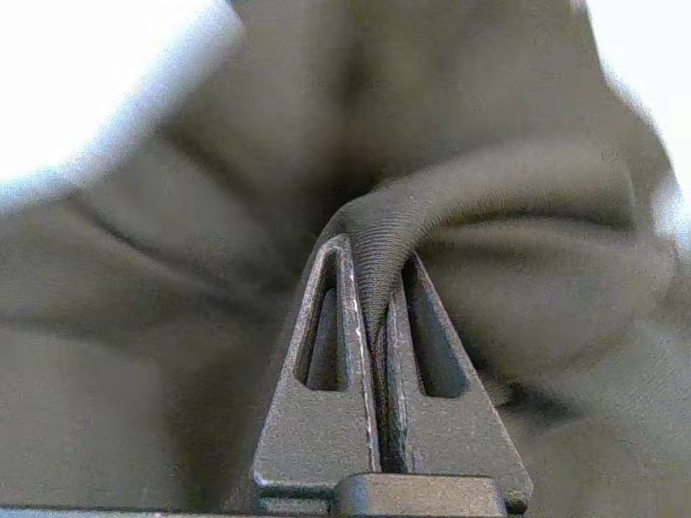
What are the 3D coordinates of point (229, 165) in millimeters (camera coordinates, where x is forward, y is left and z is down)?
(175, 44, -35)

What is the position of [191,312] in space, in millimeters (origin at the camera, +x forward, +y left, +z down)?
(186, 62, 22)

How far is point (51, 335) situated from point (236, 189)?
9.2 centimetres

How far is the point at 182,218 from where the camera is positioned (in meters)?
0.179

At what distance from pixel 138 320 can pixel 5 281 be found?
5.1cm

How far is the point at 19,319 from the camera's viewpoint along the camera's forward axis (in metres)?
0.173

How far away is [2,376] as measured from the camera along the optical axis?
0.545ft

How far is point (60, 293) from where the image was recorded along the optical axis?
6.87 inches

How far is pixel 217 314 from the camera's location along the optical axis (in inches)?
7.35

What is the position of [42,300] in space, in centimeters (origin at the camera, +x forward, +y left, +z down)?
(17.3, 11.6, 1.6)

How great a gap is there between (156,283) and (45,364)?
51 mm

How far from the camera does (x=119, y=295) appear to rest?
0.179m

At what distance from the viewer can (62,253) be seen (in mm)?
176

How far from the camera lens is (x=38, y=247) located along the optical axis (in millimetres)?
175

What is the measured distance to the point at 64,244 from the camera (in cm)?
17.6

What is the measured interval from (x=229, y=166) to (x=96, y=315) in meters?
0.078

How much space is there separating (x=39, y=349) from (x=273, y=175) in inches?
4.42

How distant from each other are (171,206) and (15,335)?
0.078 meters
